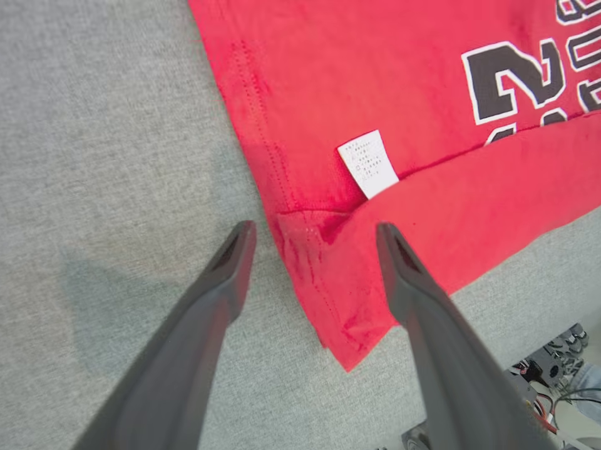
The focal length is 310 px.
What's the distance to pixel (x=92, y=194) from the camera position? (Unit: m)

That's 0.140 meters.

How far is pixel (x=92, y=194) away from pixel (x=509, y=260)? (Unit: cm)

Close to 26.7 centimeters.

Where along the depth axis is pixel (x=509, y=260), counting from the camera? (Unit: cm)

That's 22.2 centimeters.

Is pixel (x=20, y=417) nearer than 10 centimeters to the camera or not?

No

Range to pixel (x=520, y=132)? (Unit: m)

It's about 0.194 meters away.

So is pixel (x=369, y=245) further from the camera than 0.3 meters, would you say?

No

